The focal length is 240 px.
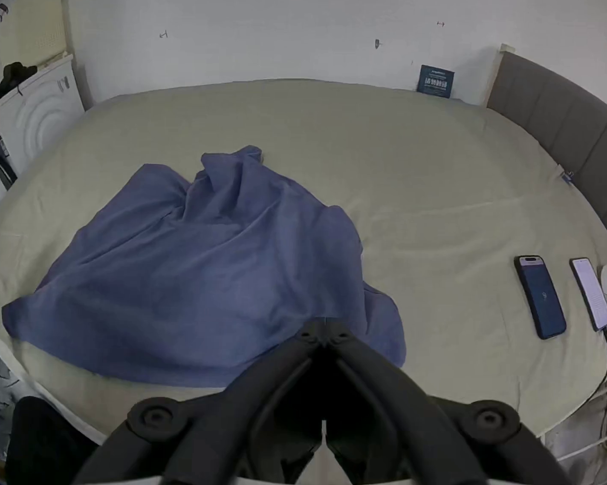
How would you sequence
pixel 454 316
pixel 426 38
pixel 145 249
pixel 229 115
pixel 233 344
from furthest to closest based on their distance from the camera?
pixel 426 38
pixel 229 115
pixel 145 249
pixel 454 316
pixel 233 344

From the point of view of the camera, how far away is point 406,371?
0.232 meters

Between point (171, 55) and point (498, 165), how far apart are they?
136.6 centimetres

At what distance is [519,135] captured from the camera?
54.9 centimetres

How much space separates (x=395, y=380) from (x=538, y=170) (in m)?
0.749

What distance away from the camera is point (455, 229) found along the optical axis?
0.346m

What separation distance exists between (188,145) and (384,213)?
459 mm

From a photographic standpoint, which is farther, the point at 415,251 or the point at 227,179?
the point at 227,179

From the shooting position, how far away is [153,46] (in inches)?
29.60

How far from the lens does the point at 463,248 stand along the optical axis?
0.323 m

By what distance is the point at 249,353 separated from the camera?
23.5 centimetres

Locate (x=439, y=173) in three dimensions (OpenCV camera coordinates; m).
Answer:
(0.279, -0.138, 0.431)

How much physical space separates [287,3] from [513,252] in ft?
3.658

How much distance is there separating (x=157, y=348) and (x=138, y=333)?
0.107 ft

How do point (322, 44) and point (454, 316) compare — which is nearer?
point (454, 316)

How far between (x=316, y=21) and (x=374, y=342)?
1093 mm

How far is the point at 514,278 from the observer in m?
0.285

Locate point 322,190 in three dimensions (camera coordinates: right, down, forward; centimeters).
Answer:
(3.2, -8.8, 40.1)

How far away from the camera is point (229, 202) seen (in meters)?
0.347

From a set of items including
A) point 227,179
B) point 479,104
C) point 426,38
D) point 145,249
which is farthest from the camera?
point 479,104

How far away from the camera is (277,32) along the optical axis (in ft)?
2.430

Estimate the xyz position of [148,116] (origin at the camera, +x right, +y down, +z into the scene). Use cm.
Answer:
(-54.9, -41.2, 65.4)

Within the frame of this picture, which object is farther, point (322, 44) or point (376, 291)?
point (322, 44)
